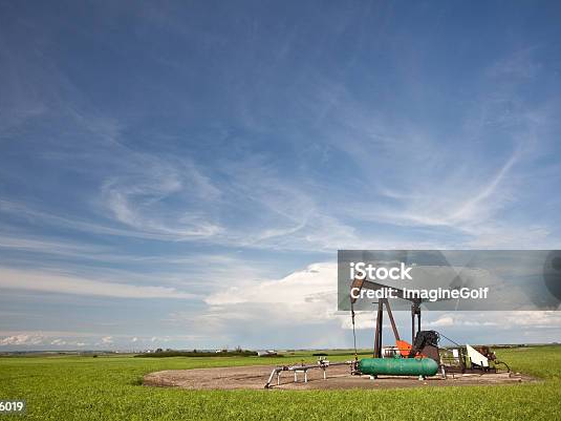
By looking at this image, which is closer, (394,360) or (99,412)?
(99,412)

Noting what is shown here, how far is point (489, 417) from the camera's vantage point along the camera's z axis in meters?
14.8

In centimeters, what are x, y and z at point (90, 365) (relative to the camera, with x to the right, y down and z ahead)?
(-2427, 1990, 5945)

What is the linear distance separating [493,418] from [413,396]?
5204 mm

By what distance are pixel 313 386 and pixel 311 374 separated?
12947mm

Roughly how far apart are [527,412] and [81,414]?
15208 mm

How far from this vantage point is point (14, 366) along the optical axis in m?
58.3

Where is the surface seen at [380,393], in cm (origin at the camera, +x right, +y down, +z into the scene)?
(447, 821, 2089)

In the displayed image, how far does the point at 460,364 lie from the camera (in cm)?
3813

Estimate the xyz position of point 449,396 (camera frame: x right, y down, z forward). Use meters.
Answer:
(7.11, 7.83, 19.59)

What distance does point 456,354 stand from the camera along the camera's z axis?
134 feet

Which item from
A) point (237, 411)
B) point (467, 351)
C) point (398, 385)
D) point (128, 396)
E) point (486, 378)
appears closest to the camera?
point (237, 411)

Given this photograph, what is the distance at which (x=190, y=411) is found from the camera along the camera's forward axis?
16.4 metres

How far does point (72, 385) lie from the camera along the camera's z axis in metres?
27.8

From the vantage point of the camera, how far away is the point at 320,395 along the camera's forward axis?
20729 millimetres

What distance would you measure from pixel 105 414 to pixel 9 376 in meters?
28.9

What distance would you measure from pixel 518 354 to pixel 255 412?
74.7m

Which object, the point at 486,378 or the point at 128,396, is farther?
the point at 486,378

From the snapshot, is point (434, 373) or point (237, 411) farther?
point (434, 373)

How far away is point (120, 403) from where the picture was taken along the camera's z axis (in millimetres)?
18595

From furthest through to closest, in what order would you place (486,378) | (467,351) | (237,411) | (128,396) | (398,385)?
(467,351) > (486,378) > (398,385) > (128,396) > (237,411)

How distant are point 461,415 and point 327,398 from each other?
588 centimetres

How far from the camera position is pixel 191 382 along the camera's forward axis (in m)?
32.2
